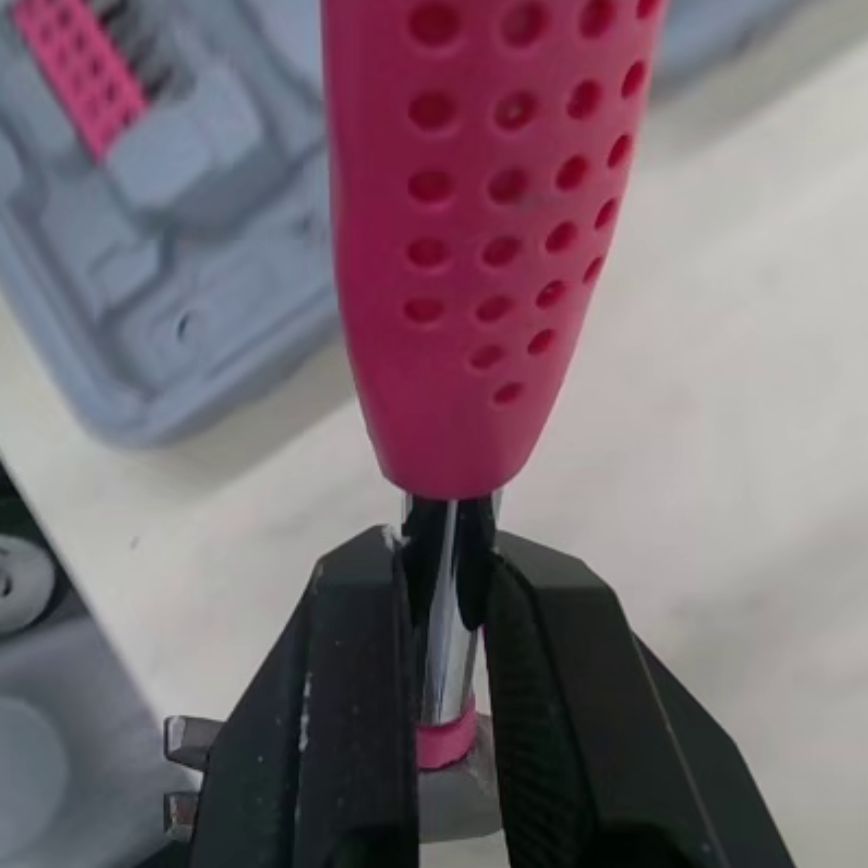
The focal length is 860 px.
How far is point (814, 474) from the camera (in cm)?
16.3
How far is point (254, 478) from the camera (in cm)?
18.7
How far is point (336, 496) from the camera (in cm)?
18.3
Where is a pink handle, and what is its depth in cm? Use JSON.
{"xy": [487, 81], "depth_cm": 5.3}
